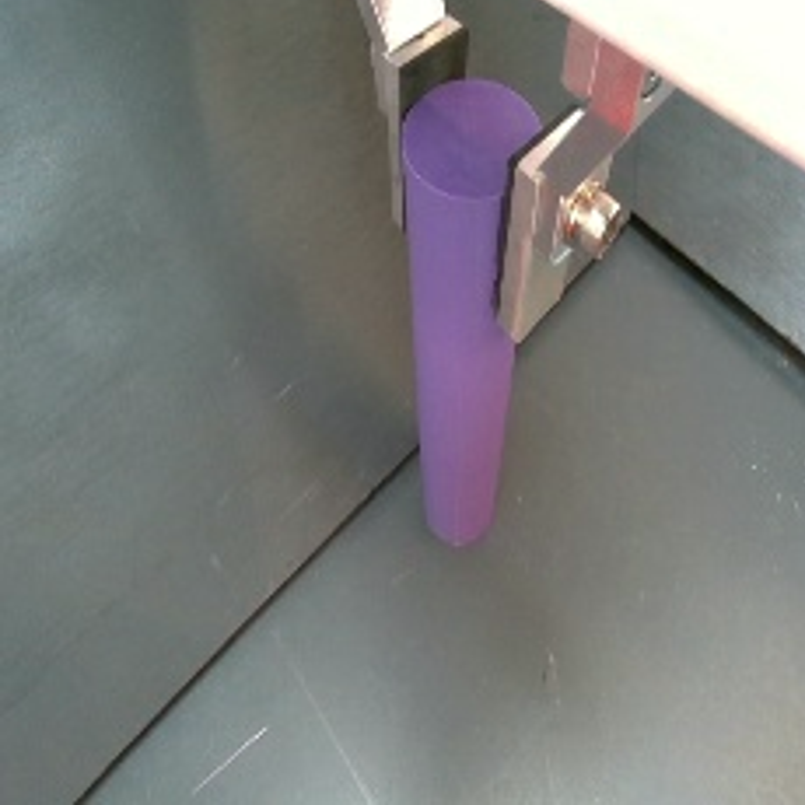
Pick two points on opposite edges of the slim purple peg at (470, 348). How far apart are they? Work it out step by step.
True span ≈ 14.9 cm
Edges: (470, 82), (470, 540)
Span in pixels = 540 - 82 = 458 px
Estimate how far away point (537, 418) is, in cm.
26.8
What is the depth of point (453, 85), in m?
0.142
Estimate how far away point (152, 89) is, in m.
0.191
